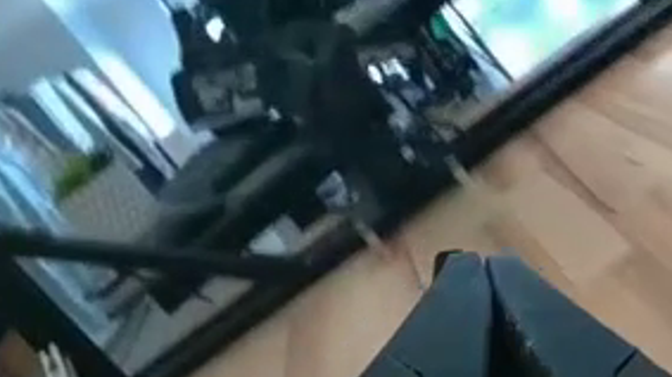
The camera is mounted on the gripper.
Point x=533, y=188 sits 24.8 inches from the camera.
Point x=309, y=15 sits 24.4 inches from the camera.
Point x=146, y=307 sits 40.3 inches from the camera.
Point x=55, y=60 sits 184.9 inches from the camera.
Point x=333, y=250 sits 31.0 inches from the camera.
